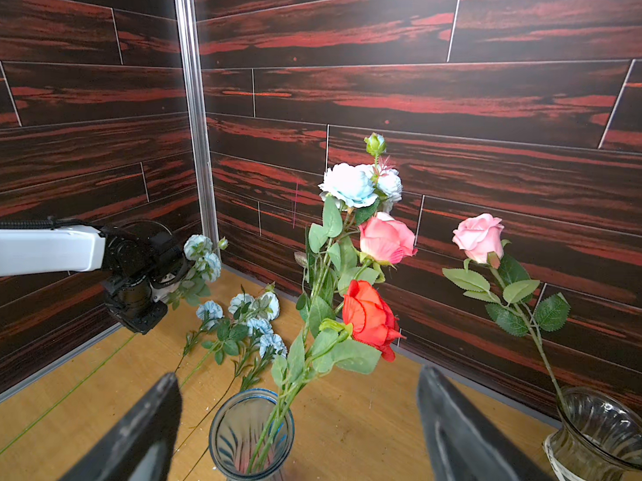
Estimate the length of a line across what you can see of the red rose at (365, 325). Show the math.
Actual size ≈ 5.0 cm
Opposite edges: (352, 337), (389, 307)
Size in the image = sqrt((389 - 352)^2 + (337 - 307)^2) = 48 px
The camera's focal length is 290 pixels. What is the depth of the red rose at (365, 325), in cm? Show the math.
Depth = focal length * actual size / size in the image = 290 * 5.0 / 48 = 30.2 cm
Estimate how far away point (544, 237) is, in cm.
50.4
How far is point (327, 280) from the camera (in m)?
0.386
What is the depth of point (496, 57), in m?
0.464
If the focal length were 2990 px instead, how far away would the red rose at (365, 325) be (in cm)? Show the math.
Depth = focal length * actual size / size in the image = 2990 * 5.0 / 48 = 311.5 cm
